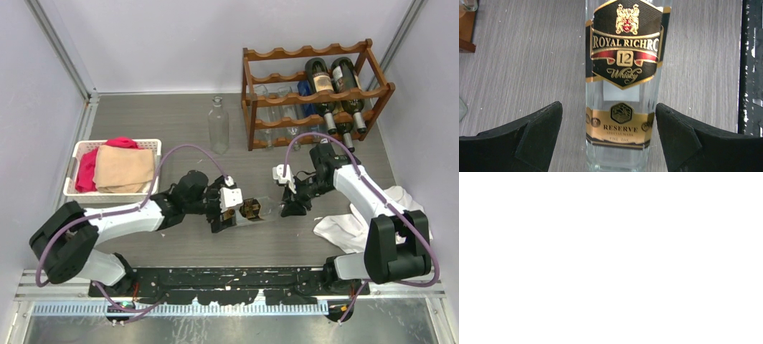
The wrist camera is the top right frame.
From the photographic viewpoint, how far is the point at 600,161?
142 millimetres

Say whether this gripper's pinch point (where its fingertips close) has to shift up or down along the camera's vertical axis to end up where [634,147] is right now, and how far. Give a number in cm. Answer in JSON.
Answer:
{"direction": "down", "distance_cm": 3.6}

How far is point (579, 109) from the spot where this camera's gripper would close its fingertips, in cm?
8.9

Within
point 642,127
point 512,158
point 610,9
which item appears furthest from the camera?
point 642,127

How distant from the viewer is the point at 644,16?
0.360 ft

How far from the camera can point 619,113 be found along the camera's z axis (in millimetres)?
130

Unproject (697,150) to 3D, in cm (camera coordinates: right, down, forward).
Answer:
(4.3, 3.2, 7.7)

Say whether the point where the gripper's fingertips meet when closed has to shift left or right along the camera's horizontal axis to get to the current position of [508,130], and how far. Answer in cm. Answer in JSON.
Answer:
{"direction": "left", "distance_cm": 5.1}

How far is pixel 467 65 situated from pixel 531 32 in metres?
0.127

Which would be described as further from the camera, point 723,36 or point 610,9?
point 723,36

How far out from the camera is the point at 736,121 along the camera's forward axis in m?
0.193

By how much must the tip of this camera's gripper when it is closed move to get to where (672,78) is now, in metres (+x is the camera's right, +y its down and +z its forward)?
(0.087, -0.029, 0.063)

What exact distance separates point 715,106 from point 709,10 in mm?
135

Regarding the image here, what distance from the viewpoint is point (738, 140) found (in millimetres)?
53

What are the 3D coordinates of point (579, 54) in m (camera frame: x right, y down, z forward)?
(-0.048, -0.050, 0.238)

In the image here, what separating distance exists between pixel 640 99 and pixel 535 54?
0.202 metres

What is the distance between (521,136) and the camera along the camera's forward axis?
0.269 feet

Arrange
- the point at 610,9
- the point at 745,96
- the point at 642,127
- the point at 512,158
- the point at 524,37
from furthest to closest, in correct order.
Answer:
the point at 524,37 → the point at 745,96 → the point at 642,127 → the point at 610,9 → the point at 512,158

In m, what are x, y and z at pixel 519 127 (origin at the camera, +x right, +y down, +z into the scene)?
(-0.051, 0.022, 0.085)

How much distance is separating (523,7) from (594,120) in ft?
0.828

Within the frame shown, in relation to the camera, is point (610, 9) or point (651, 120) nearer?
point (610, 9)

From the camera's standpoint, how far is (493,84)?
25.3 centimetres

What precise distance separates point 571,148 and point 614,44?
16.8 centimetres

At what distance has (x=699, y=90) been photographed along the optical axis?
20.5 centimetres

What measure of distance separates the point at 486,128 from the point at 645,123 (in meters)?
0.254

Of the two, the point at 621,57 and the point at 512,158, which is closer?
the point at 512,158

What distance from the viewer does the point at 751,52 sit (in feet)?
0.662
